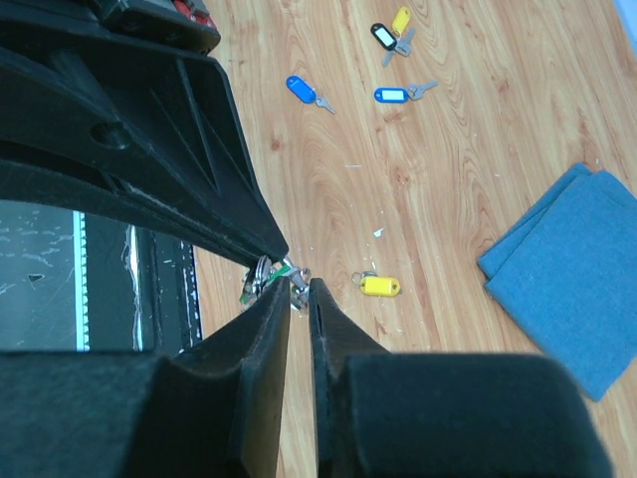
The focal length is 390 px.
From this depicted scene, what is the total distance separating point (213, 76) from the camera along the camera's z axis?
146 millimetres

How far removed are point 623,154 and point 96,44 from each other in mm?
694

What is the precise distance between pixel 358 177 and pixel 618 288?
0.359 meters

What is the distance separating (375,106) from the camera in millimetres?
535

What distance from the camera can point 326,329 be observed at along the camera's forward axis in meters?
0.093

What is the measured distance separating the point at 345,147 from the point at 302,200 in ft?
0.314

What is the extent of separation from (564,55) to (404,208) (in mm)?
381

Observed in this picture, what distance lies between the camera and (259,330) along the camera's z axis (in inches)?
3.65

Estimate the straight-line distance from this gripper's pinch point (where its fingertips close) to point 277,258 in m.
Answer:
0.014

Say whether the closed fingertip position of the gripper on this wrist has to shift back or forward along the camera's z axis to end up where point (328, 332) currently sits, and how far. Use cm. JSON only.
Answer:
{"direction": "back", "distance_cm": 5.8}

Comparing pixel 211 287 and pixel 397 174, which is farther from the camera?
pixel 397 174

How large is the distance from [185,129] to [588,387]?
0.532 metres

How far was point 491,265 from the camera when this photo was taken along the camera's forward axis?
479 millimetres

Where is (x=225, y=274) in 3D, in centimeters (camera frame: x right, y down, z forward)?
(-10.5, 4.4, 45.4)

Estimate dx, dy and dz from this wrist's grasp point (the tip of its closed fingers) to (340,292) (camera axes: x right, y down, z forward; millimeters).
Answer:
(37, 47, 315)

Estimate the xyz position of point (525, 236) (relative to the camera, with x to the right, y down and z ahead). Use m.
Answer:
(0.269, 0.000, 0.495)

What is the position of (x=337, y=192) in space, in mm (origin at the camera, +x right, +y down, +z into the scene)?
(29, -56, 496)

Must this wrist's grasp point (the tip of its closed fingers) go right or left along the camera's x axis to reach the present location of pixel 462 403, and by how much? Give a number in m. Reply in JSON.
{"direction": "right", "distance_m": 0.018}

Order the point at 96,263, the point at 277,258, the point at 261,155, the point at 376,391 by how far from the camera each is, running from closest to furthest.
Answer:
the point at 376,391, the point at 277,258, the point at 96,263, the point at 261,155

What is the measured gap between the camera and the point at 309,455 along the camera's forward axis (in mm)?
416

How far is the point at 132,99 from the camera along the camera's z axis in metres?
0.121

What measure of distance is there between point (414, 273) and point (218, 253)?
375 millimetres

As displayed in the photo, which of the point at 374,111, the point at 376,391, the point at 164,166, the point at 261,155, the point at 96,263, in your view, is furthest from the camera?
the point at 374,111

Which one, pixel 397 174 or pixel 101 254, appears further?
pixel 397 174

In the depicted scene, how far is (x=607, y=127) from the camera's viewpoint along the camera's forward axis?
57.2cm

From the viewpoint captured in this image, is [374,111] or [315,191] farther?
[374,111]

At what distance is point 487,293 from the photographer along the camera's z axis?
19.07 inches
